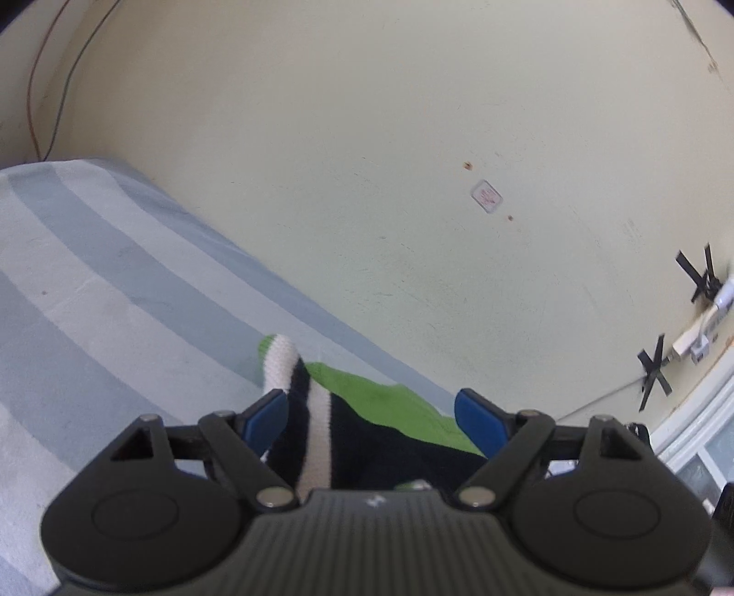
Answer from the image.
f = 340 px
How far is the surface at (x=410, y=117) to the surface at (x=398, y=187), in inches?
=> 3.0
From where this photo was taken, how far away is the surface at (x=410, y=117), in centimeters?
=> 30.7
